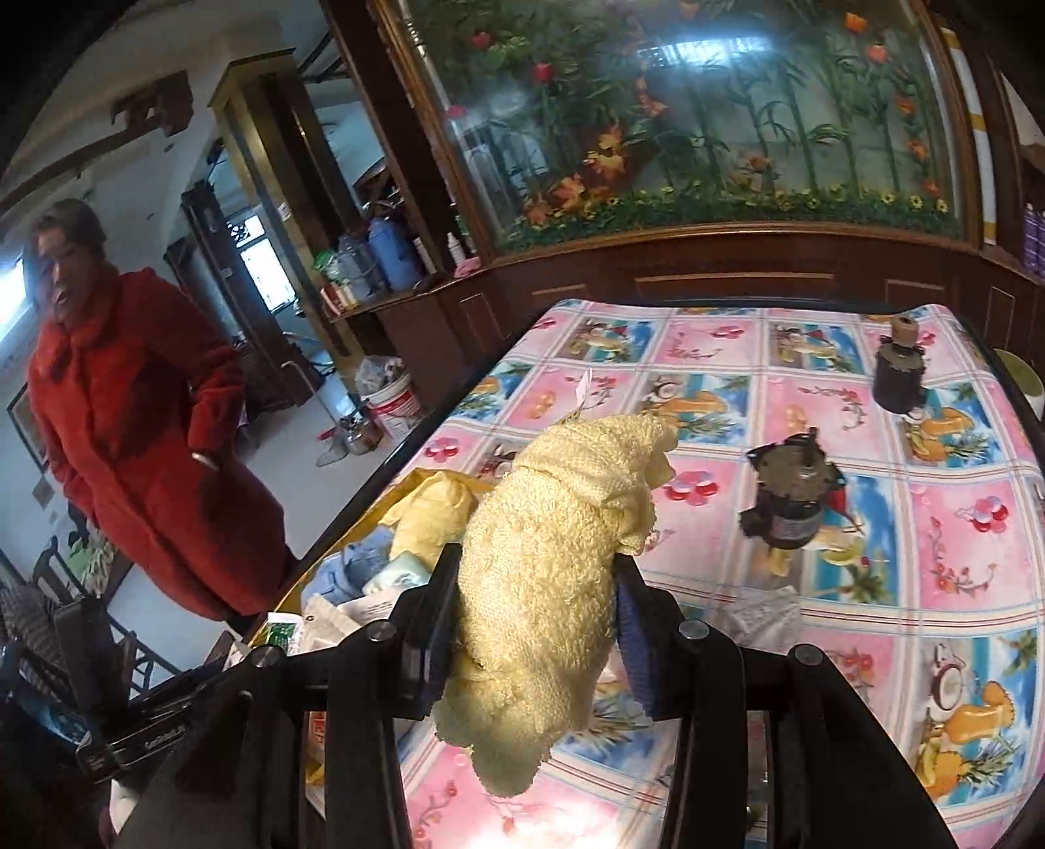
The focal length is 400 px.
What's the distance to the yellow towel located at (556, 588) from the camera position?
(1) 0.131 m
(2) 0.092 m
2
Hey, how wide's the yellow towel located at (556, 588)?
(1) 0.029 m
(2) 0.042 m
2
